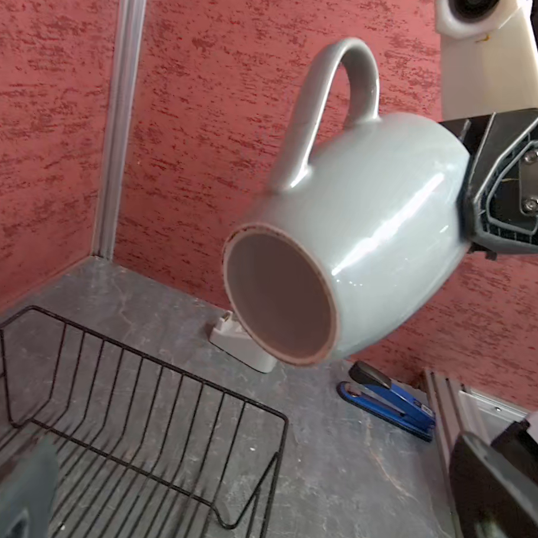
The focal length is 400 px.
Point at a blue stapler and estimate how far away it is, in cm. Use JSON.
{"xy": [400, 410], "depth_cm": 64.0}
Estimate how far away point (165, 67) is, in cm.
76.9
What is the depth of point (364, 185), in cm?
13.6
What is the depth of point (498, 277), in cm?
71.3
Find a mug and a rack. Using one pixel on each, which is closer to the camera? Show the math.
Mug: pixel (348, 243), depth ≈ 12.4 cm
Rack: pixel (168, 447), depth ≈ 50.2 cm
Comparison: 12.4 < 50.2
Closer to the camera: mug
